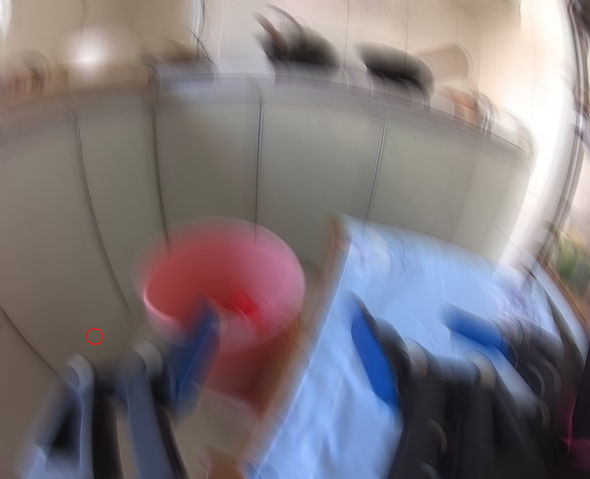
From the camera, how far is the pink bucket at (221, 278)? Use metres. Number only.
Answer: 0.442
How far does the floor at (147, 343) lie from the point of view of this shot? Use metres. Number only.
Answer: 0.666
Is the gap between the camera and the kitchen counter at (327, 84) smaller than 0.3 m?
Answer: No.
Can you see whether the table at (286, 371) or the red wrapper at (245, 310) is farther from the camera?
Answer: red wrapper
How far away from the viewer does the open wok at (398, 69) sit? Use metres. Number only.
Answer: 0.762
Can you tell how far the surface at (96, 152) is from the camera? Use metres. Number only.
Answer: 0.469
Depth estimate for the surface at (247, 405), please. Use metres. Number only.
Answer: 0.382
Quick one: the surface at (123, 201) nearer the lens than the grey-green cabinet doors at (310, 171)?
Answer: Yes.
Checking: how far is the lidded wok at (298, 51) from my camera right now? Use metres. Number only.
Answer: 0.758
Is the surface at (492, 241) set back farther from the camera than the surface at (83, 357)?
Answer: Yes.
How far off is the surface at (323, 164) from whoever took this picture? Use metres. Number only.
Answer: 0.806
